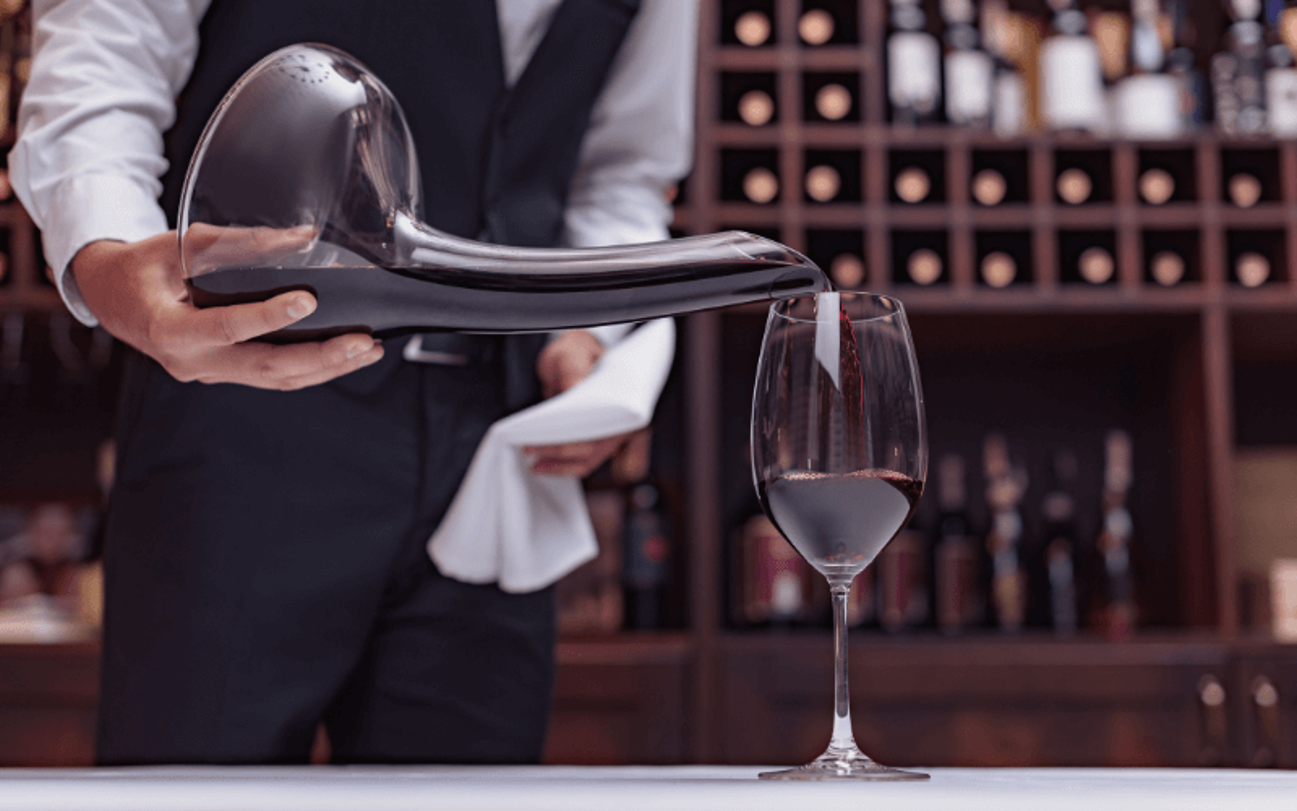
- If I drew a straight line from the wine glass seen at (840,459) to the point at (1085,85), how long would it be? Measure in m.
- That's roughly 1.60 m.
- Estimate how far from the lens the white cloth napkin seen at (545,506) is. Measure in m.
- It's about 1.28 m away.
- What distance is the wine glass seen at (840,459) from the camera at? Measure in m.
- The camera is 0.93 m from the wine glass seen at (840,459).
- Tell me the distance from the camera to the black trousers seen at (307,578). Measure in m.
- Approximately 1.16 m.
- How far away from the viewer does the shirt cuff seen at (96,224) sit? Measure in m.
- 1.08 m or so.
- What is the distance between the camera and the wine bottle seen at (1117,540)? Measure in m.
- Looks like 2.52 m.
